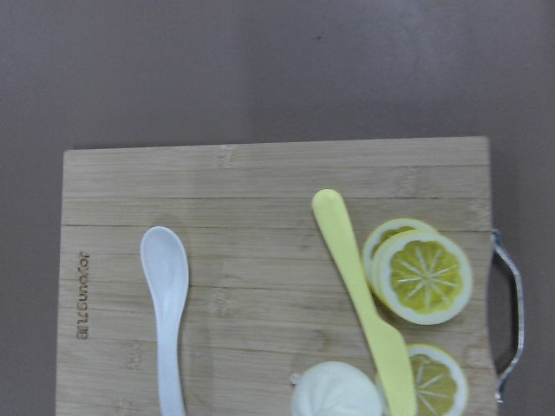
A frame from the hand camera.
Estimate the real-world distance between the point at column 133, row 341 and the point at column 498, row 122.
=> around 32.2 cm
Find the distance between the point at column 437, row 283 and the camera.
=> around 25.6 cm
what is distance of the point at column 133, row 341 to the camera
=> around 32.2 cm
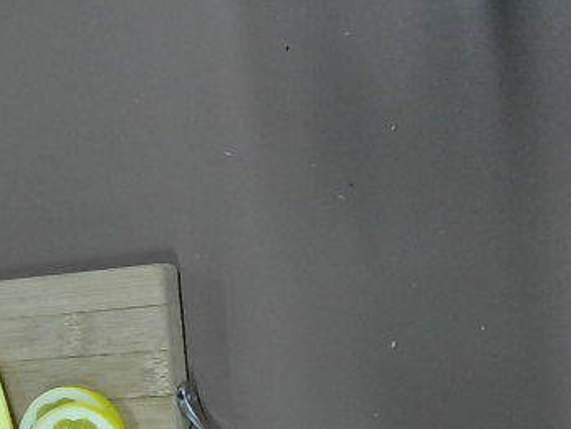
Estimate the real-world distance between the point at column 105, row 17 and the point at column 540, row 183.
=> around 24.1 cm
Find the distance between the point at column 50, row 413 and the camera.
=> around 38.2 cm
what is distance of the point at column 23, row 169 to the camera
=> around 43.3 cm
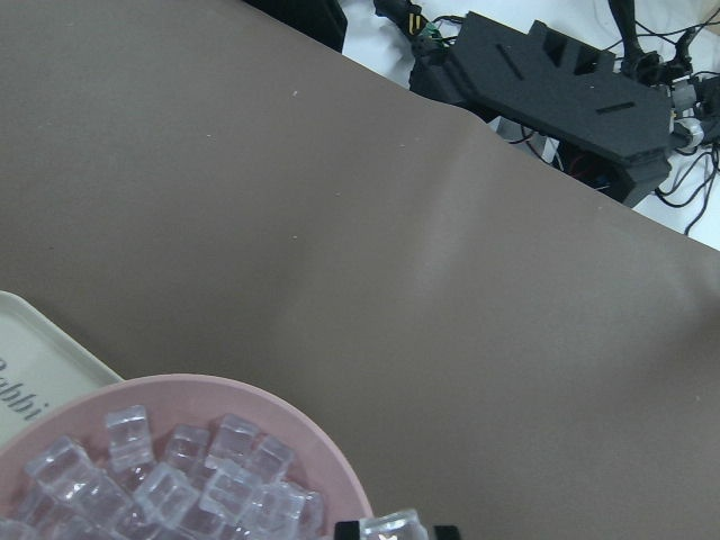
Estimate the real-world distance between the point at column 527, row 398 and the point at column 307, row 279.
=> around 19.1 cm
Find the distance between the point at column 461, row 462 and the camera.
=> around 36.7 cm
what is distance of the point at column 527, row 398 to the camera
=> around 39.8 cm
